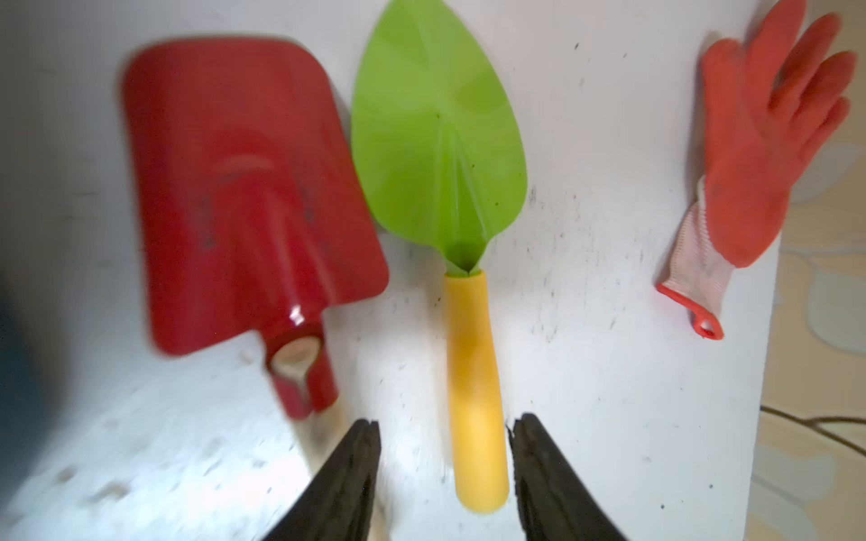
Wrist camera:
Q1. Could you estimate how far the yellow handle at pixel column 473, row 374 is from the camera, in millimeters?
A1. approx. 125mm

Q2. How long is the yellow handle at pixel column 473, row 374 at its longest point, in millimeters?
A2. approx. 97mm

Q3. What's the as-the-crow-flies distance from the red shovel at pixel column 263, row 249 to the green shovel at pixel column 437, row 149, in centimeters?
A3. approx. 7.1cm

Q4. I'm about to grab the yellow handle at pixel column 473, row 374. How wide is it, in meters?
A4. approx. 0.022m

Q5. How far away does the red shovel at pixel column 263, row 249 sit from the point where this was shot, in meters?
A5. approx. 0.093m

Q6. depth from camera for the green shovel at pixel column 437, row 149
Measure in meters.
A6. approx. 0.121m

